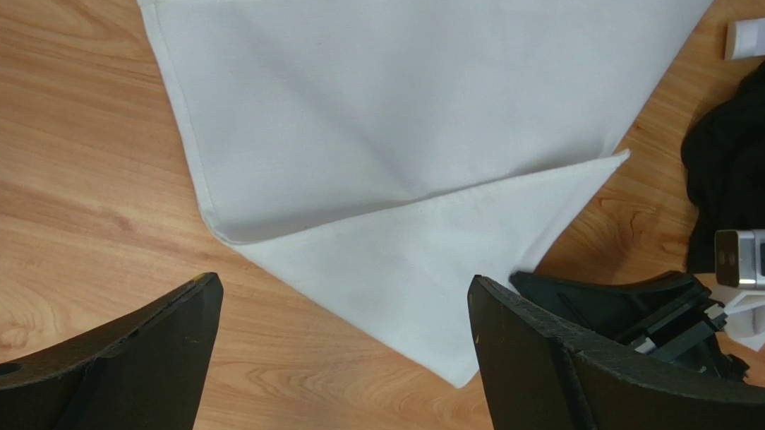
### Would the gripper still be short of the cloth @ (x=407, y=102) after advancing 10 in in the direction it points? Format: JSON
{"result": false}

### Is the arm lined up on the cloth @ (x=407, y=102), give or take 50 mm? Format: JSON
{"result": false}

